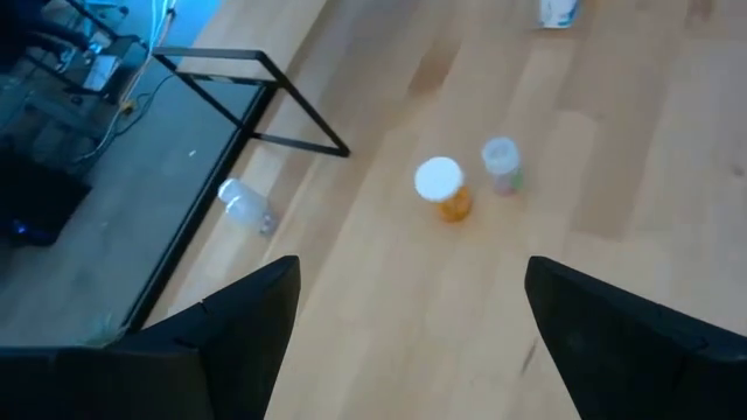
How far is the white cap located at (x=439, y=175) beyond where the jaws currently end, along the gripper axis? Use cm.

25.3

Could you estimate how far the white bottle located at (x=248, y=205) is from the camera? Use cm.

47.3

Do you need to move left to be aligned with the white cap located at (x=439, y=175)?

No.

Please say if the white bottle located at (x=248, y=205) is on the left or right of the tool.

left

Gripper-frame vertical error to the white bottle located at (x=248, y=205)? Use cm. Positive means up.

-9.6

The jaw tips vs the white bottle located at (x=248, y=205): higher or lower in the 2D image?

Lower.

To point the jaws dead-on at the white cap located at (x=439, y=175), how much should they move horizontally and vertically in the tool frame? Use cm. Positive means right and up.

[4.8, -3.3]

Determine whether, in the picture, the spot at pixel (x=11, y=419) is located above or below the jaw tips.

Below.

